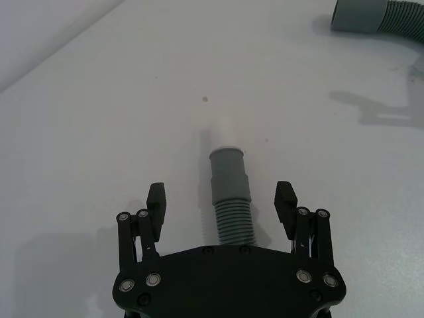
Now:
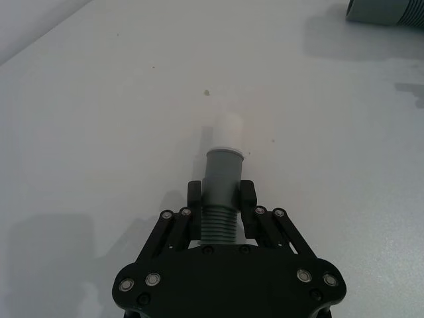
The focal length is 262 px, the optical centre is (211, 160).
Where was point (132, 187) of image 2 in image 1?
[138, 186]
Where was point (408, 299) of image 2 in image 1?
[394, 279]
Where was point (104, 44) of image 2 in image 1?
[109, 59]
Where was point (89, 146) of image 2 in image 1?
[98, 151]
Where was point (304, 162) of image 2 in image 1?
[296, 159]
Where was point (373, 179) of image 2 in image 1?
[360, 172]
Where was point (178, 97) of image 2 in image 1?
[179, 104]
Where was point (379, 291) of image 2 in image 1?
[367, 273]
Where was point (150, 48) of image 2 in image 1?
[151, 61]
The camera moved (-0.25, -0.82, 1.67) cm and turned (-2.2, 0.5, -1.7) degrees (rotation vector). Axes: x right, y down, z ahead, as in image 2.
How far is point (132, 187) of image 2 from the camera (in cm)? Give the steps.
Same point in image 1: (138, 186)
Lens distortion: small
Without the rotation = (138, 186) rotated by (2.2, -0.5, 1.7) degrees = (135, 174)
Shift in y = 174 - 187 = -13 px
Pixels from centre = 174 - 160 = 14 px
Depth = (focal length * move down - pixels from centre * move ahead) / shift = (262 * (-0.82) - 14 * 1.67) / (-13) = (-214.84 - 23.38) / (-13) = -238.22 / (-13) = 18.3 cm
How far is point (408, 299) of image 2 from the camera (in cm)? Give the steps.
Same point in image 1: (394, 279)
Lens distortion: small
Without the rotation = (394, 279) rotated by (2.2, -0.5, 1.7) degrees = (384, 272)
Shift in y = 272 - 299 = -27 px
Pixels from centre = 272 - 160 = 112 px
Depth = (focal length * move down - pixels from centre * move ahead) / shift = (262 * (-0.82) - 112 * 1.67) / (-27) = (-214.84 - 187.04) / (-27) = -401.88 / (-27) = 14.9 cm
